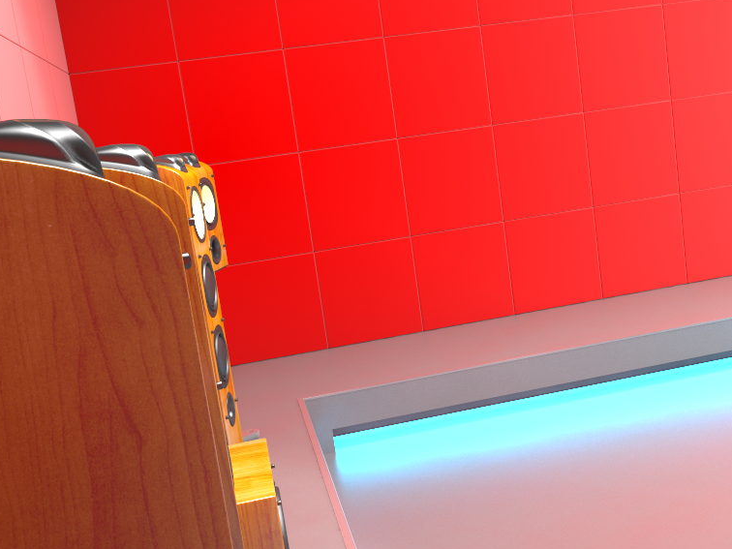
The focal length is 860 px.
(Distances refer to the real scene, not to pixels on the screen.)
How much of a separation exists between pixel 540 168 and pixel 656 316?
0.96 meters

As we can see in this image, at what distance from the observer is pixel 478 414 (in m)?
3.81

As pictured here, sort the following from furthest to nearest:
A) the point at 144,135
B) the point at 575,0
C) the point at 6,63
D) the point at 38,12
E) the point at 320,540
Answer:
1. the point at 575,0
2. the point at 144,135
3. the point at 38,12
4. the point at 6,63
5. the point at 320,540

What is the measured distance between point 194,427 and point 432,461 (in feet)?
9.76

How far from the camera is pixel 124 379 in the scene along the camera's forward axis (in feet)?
1.49

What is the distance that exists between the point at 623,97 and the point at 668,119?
289mm

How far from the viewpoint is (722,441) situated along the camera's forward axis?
3.13 metres

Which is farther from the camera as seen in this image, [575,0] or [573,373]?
[575,0]

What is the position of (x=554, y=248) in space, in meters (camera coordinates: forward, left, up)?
(4.51, -0.99, 0.14)

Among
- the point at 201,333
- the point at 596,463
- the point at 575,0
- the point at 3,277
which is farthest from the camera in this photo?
the point at 575,0

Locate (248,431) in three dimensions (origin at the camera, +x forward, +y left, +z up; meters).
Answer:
(3.18, 0.43, -0.58)

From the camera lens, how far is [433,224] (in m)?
4.38

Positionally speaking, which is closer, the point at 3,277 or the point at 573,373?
the point at 3,277

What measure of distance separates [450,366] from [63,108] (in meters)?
2.00

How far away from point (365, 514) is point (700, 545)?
3.60ft

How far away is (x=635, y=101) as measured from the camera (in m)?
4.48

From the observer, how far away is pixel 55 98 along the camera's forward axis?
355 cm

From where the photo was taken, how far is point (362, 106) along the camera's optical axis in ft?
13.9

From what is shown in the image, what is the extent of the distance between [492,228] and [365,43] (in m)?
1.14

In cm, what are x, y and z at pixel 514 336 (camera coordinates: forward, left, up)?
(408, -71, -29)

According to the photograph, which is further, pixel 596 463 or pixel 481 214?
pixel 481 214

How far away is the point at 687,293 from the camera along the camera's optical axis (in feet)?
14.5

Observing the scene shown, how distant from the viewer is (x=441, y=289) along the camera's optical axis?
4.43 m
